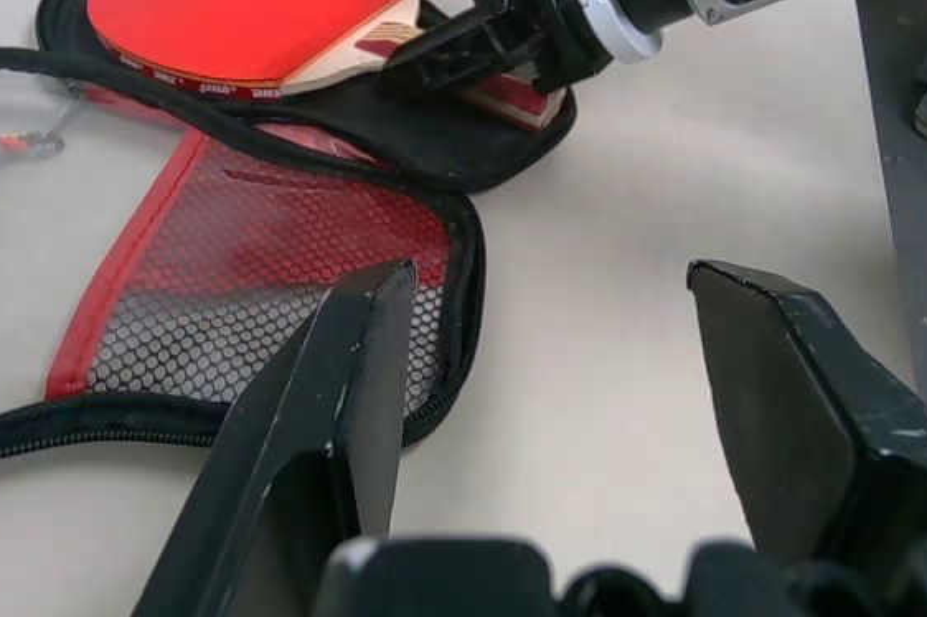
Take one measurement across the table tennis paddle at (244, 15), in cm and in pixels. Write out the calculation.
Real size: about 15.6 cm
Endpoints: (89, 15), (416, 15)
Size in pixels = 416 - 89 = 327 px
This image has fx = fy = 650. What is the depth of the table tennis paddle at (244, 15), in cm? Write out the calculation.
Distance = focal length * real size / size in pixels = 650 * 15.6 / 327 = 31.0 cm
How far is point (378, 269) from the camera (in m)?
0.10
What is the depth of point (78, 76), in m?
0.28
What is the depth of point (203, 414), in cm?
17.6
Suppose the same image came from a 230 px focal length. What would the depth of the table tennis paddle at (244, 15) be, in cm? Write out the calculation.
Distance = focal length * real size / size in pixels = 230 * 15.6 / 327 = 11.0 cm
